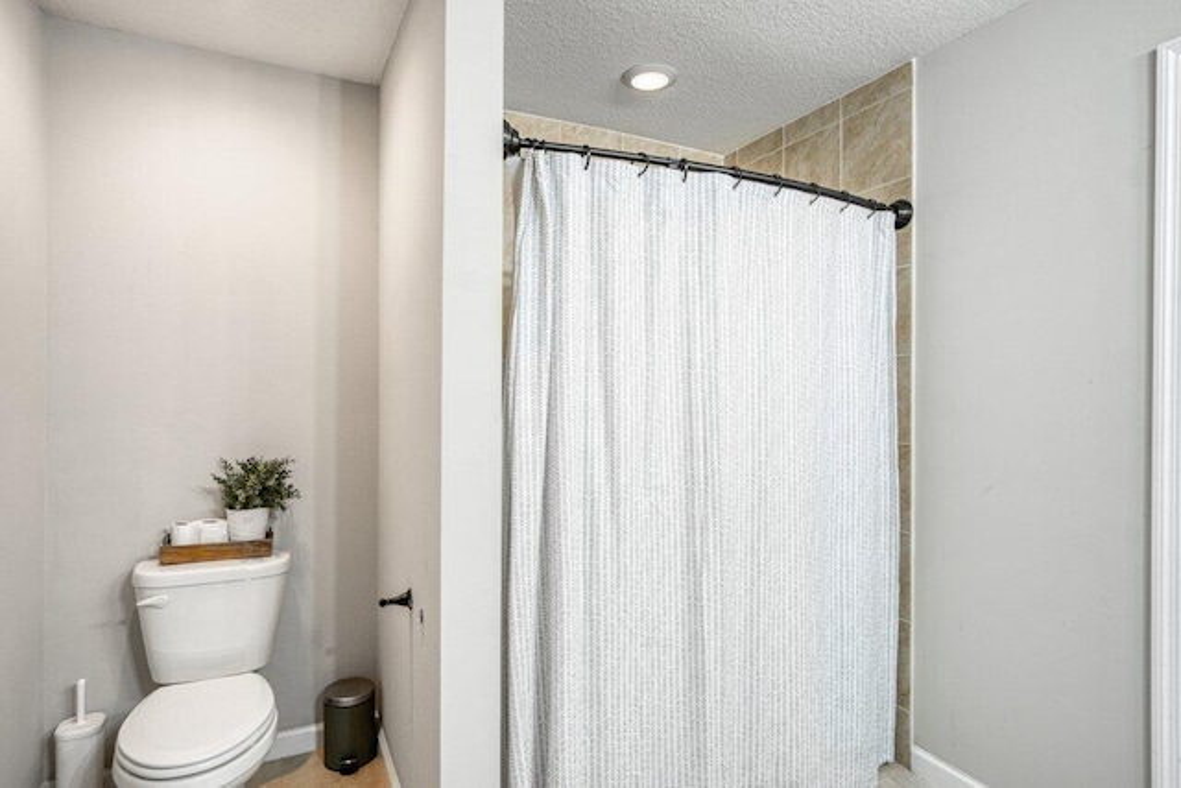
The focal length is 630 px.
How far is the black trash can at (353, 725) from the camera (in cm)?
209.6
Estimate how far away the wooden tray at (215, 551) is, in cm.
199.1
